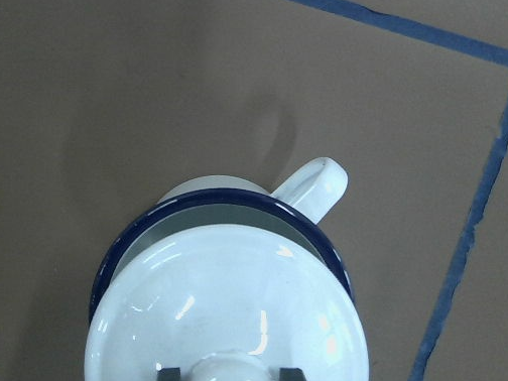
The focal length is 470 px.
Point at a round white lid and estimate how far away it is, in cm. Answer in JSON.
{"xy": [218, 303], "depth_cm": 14.5}
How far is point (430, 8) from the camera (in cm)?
27.6
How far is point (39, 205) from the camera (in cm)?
28.7
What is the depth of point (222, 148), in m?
0.284
